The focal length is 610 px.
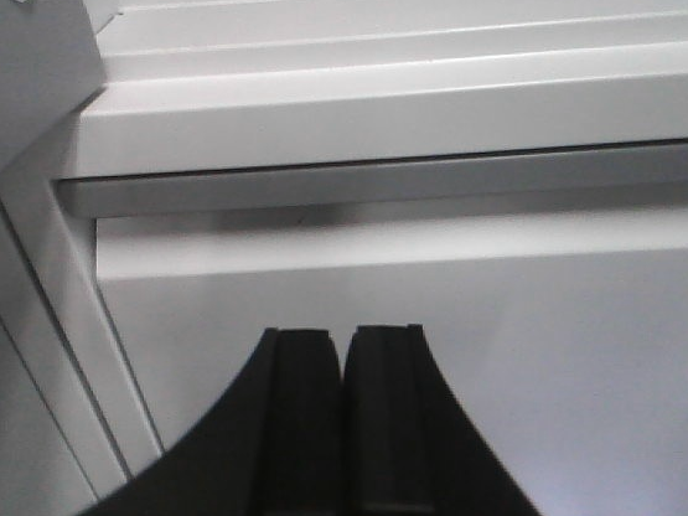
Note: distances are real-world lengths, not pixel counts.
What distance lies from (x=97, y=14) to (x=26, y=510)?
0.844 ft

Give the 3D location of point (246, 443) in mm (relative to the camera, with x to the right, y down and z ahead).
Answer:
(-13, 24, 83)

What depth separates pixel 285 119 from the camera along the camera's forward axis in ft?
0.628

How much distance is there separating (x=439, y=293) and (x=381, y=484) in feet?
0.526

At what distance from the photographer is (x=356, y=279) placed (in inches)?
9.10

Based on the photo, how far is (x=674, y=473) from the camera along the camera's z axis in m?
0.305

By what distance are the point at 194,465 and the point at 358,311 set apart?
0.164 m

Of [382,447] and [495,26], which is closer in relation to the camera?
[382,447]

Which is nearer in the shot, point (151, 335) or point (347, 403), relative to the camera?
point (347, 403)

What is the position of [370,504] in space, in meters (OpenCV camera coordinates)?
(0.003, 0.029, 0.076)

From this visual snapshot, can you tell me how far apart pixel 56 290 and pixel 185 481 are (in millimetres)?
185

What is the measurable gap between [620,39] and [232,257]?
0.154m

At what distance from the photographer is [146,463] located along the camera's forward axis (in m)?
0.306

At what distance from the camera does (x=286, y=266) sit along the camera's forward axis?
229mm

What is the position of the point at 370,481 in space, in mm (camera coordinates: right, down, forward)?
(3, 28, 79)

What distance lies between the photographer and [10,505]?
0.329 meters

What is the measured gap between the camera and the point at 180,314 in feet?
0.800

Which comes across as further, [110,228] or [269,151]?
[110,228]

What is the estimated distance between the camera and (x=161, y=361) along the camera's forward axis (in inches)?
10.25

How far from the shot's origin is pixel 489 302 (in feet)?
0.780

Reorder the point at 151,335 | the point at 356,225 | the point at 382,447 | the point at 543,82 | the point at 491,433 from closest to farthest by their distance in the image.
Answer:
the point at 382,447, the point at 543,82, the point at 356,225, the point at 151,335, the point at 491,433

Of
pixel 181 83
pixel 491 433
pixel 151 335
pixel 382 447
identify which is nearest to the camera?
pixel 382 447

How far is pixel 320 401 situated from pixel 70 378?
0.206m
